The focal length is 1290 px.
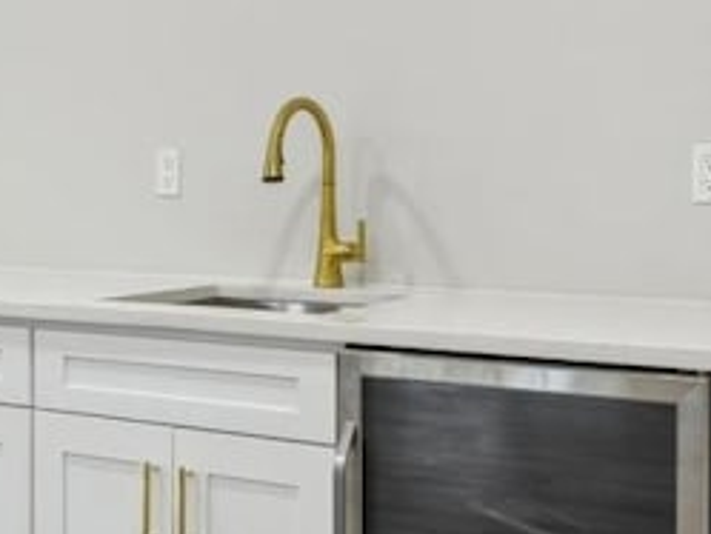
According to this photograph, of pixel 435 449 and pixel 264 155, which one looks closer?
pixel 435 449

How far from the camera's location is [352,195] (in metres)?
2.77

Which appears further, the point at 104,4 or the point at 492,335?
the point at 104,4

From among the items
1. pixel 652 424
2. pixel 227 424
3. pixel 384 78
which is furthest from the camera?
pixel 384 78

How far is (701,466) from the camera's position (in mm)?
1851

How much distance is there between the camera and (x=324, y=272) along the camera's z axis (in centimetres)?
269

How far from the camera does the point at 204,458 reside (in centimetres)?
227

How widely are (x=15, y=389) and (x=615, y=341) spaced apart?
46.8 inches

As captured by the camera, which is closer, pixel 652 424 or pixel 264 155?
pixel 652 424

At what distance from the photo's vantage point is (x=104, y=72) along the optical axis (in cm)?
308

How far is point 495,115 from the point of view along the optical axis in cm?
261

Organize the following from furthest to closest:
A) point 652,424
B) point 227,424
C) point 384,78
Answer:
point 384,78 > point 227,424 > point 652,424

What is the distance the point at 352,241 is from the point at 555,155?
1.55 feet

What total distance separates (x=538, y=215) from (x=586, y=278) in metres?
0.16

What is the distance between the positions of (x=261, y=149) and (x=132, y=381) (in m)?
0.72

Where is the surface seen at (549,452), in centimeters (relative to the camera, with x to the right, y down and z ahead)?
(29, 28, 197)

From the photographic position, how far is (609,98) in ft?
8.19

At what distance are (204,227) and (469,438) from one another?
1.12 m

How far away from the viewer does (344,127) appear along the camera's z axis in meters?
2.76

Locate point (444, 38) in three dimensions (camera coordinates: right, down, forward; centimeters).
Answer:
(18, -47, 264)

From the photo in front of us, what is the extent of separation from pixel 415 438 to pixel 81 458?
2.29 feet

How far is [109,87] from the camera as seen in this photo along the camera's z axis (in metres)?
3.07

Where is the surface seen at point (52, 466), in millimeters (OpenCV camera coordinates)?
(-569, 374, 2449)
